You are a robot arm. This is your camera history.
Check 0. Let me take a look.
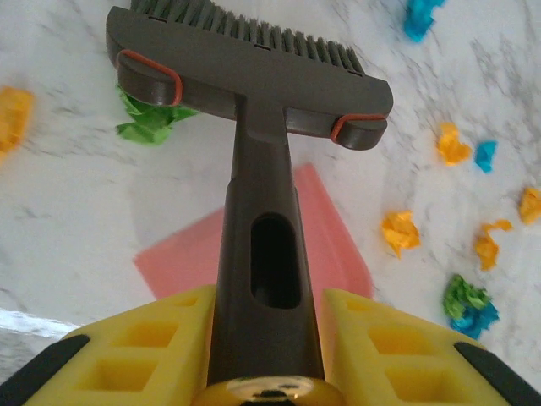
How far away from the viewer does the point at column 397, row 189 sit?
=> 0.325 m.
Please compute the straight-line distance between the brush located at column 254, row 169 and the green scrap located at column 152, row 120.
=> 0.111 m.
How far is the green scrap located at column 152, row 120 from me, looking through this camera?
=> 0.196 m.
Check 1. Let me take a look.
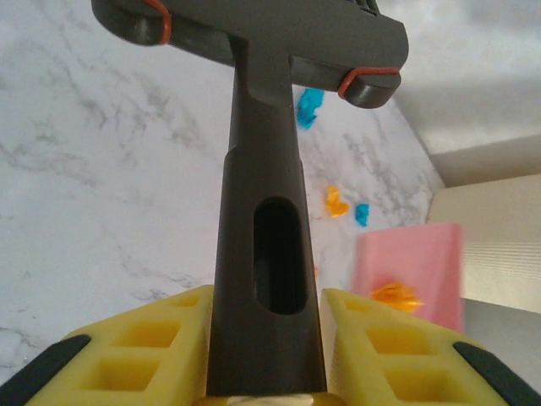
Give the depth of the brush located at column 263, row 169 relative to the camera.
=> 0.086 m.
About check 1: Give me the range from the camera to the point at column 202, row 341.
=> 0.072 m.
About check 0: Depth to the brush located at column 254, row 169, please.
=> 0.113 m.
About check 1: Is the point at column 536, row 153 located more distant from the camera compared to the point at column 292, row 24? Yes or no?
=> Yes.
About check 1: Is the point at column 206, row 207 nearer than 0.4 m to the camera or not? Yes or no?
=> Yes.
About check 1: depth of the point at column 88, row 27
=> 0.266 m.
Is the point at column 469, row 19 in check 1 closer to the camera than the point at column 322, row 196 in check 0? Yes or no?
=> No.
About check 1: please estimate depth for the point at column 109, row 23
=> 0.108 m.
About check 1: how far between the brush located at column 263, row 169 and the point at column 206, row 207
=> 0.252 m.
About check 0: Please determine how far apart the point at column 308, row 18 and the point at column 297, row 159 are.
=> 0.107 m.
